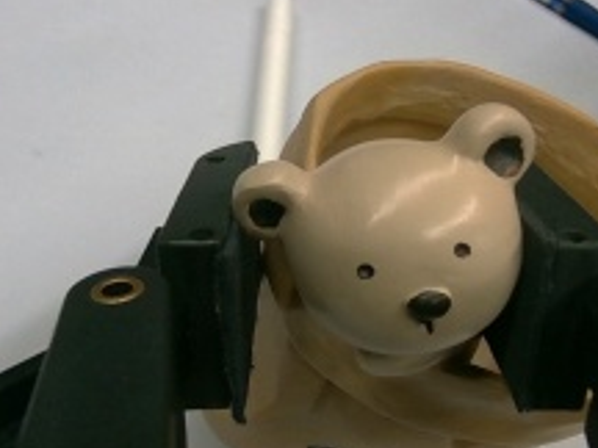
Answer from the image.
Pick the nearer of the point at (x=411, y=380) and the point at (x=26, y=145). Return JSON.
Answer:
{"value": "point at (x=411, y=380)"}
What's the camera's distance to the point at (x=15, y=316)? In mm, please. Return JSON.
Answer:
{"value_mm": 173}
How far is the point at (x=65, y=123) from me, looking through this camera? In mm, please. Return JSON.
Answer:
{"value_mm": 215}
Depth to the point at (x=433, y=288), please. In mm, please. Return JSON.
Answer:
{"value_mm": 73}
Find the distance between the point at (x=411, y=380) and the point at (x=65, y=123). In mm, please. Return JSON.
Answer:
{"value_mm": 172}
